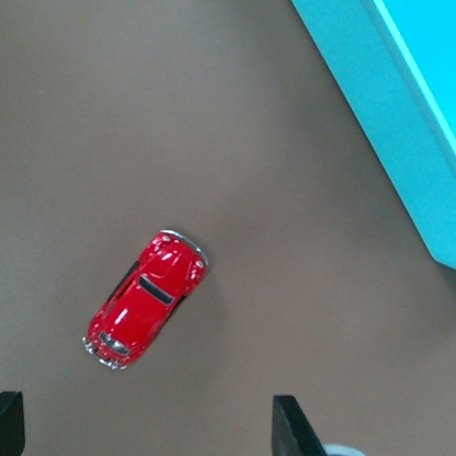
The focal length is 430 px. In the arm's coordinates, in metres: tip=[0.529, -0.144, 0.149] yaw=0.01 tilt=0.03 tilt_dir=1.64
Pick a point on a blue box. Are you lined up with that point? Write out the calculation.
Blue box: pixel (425, 59)
Going straight down, the gripper lands at: (162, 318)
Error right in the picture ~ 0.189 m
Error up in the picture ~ 0.178 m
Picture right, in the arm's axes = (cos(yaw), sin(yaw)) = (cos(0.01), sin(0.01)) = (1.000, 0.010)
Picture up, in the arm's axes = (-sin(yaw), cos(yaw)) = (-0.010, 1.000)
Move = error right * picture right + error up * picture up = 0.189 * (1.000, 0.010) + 0.178 * (-0.010, 1.000) = (0.187, 0.180) m
New position = tip + move = (0.529, -0.144) + (0.187, 0.180) = (0.716, 0.036) m
Distance to move = sqrt(0.187**2 + 0.180**2) = 0.260 m
Lined up (within 0.02 m)? 0.260 >= 0.02, so no
